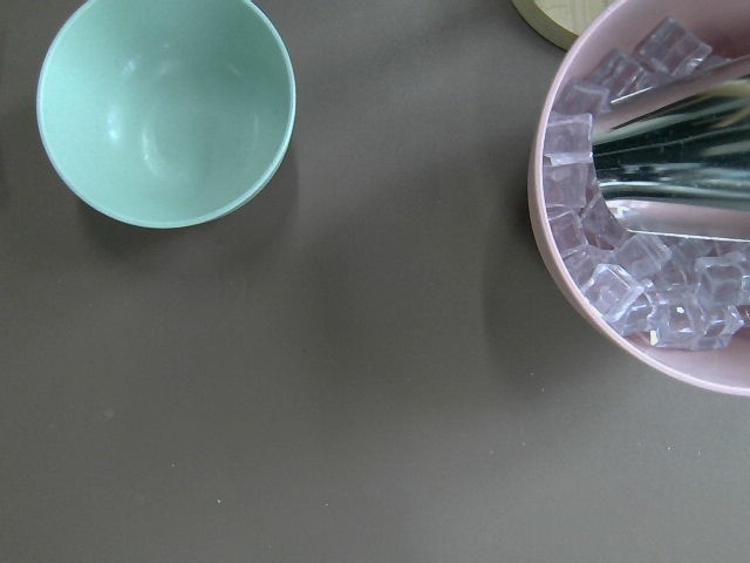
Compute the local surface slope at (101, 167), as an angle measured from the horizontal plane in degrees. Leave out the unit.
62
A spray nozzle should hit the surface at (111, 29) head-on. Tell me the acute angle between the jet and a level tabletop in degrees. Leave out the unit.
31
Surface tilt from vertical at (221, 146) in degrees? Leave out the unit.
89
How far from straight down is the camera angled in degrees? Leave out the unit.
3
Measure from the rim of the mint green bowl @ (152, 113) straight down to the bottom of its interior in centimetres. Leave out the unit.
5.0
